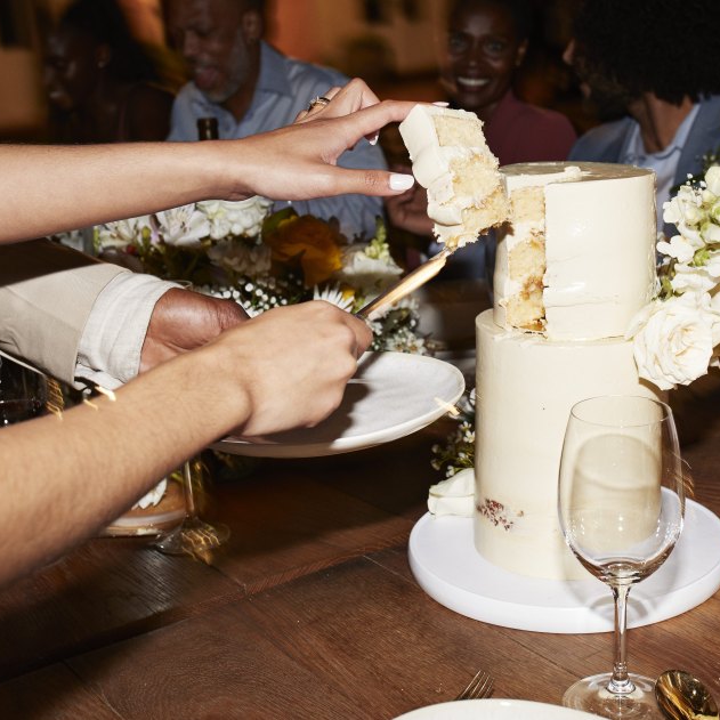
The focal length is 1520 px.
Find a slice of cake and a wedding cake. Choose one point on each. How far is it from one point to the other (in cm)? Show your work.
Slice of cake: pixel (454, 172), depth ≈ 103.7 cm
Wedding cake: pixel (576, 308), depth ≈ 106.8 cm
Gap across the image ≈ 12.4 cm
Depth gap = 106.8 - 103.7 = 3.1 cm
Distance = sqrt(gap across the image^2 + depth gap^2) = sqrt(12.4^2 + 3.1^2) = 12.8 cm
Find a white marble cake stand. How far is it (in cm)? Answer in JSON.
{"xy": [564, 598], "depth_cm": 106.2}
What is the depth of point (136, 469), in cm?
83.7
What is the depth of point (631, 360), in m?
1.071
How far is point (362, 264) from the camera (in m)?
1.569
